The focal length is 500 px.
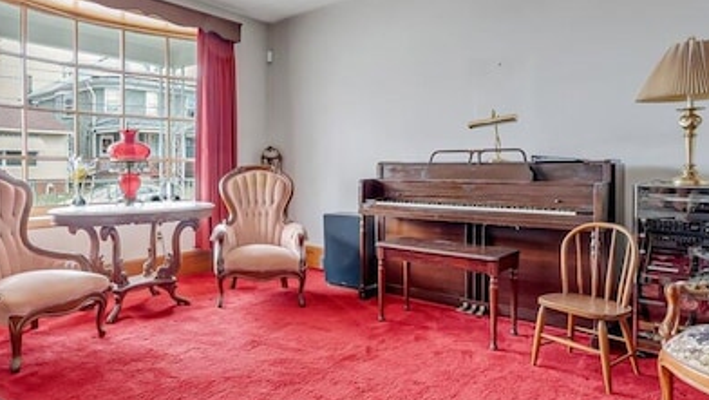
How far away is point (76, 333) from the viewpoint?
9.38 feet

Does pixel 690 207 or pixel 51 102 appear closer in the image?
pixel 690 207

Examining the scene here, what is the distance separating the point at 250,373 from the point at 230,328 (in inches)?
28.0

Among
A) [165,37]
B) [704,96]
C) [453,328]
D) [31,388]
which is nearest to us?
[31,388]

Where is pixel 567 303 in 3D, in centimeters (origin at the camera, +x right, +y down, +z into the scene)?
(101, 50, 269)

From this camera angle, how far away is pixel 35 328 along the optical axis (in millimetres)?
2835

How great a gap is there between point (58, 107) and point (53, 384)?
2413 mm

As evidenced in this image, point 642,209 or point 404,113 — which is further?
point 404,113

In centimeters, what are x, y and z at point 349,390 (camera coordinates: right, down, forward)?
(-4, 88, 239)

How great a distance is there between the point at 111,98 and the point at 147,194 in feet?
3.03

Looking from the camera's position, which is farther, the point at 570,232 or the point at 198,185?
the point at 198,185

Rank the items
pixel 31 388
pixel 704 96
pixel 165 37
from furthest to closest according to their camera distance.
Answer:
1. pixel 165 37
2. pixel 704 96
3. pixel 31 388

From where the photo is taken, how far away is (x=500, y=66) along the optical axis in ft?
13.3

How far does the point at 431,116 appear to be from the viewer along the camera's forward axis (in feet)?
14.3

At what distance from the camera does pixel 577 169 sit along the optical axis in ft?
11.1

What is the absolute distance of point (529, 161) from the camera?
12.0 ft

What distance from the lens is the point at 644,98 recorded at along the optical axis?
293cm

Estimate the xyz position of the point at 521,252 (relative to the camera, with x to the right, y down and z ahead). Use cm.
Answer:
(109, 34, 364)

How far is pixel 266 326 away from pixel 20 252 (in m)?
1.60

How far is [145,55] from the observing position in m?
4.32

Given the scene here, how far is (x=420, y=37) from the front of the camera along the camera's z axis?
4380mm

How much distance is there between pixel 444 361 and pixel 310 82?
3201 millimetres

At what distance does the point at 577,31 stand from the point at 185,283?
3.66 metres
